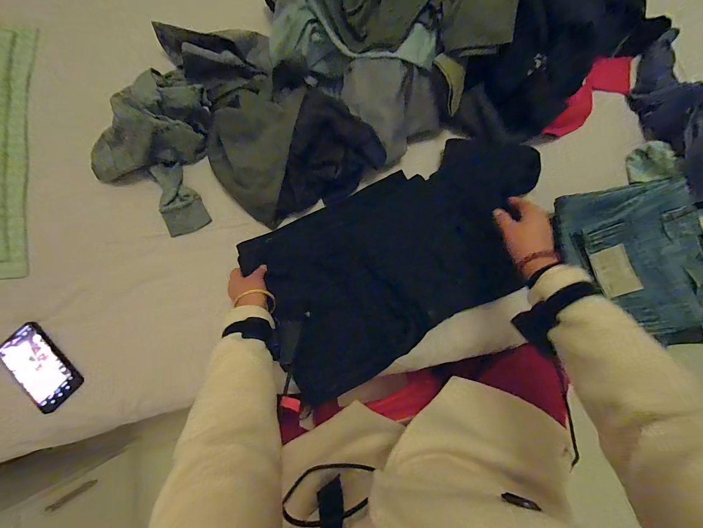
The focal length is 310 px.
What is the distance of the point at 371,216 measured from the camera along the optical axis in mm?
584

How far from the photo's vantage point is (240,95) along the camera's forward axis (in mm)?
572

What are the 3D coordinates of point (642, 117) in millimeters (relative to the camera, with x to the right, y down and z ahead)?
(583, -294, 623)

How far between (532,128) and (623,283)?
0.317m

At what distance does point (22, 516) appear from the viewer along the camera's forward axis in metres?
0.626

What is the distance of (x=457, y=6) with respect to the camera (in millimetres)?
490

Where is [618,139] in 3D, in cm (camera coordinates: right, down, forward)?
(53.5, -25.0, 62.5)

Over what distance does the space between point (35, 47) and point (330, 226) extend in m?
0.736

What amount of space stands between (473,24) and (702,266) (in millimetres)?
538

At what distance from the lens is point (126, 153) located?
0.559 metres

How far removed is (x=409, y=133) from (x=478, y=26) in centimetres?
19.0

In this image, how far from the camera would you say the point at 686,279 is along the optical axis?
0.501 metres

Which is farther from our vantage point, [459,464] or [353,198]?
[353,198]

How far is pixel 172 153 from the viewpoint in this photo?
590 millimetres

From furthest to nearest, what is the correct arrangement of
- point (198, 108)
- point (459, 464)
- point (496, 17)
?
point (198, 108) > point (496, 17) > point (459, 464)

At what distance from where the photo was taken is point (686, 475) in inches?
9.56

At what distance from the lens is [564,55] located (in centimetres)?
54.4

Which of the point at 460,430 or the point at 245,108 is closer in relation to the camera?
the point at 460,430

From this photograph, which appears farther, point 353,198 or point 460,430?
point 353,198

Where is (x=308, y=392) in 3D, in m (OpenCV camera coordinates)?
(-0.075, 0.222, 0.541)

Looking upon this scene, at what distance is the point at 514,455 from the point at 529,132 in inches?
21.84

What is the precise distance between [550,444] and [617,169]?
541 mm

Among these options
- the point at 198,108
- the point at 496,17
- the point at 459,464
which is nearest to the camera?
the point at 459,464
